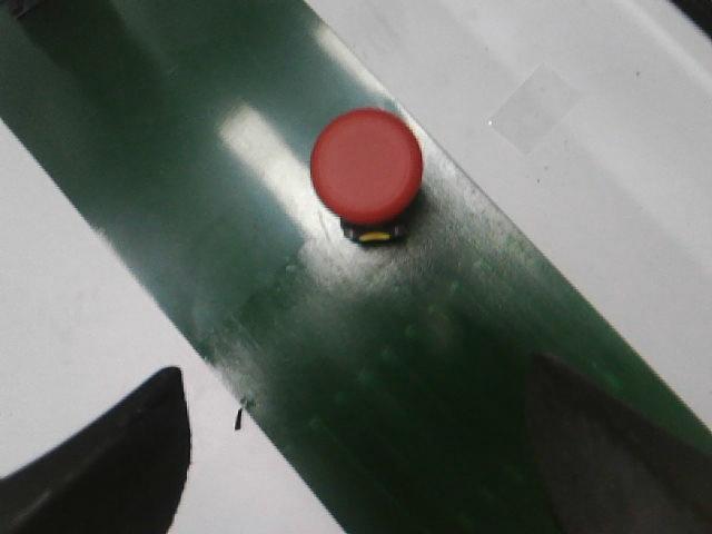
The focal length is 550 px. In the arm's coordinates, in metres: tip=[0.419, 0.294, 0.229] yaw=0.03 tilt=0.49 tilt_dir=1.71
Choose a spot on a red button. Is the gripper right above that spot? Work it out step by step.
Red button: at (367, 158)
Where the gripper would land: (380, 363)
Error right in the image ≈ -0.001 m
Error up in the image ≈ 0.076 m
Image right, in the arm's axes = (cos(yaw), sin(yaw)) = (cos(0.03), sin(0.03)) = (1.000, 0.030)
Image up, in the arm's axes = (-sin(yaw), cos(yaw)) = (-0.030, 1.000)
Move = error right × image right + error up × image up = -0.001 × (1.000, 0.030) + 0.076 × (-0.030, 1.000) = (-0.003, 0.076) m
Target = tip + move = (0.419, 0.294) + (-0.003, 0.076) = (0.416, 0.370) m
Distance to move = √((-0.003)² + 0.076²) = 0.076 m
Lined up (within 0.02 m)? 0.076 ≥ 0.02, so no
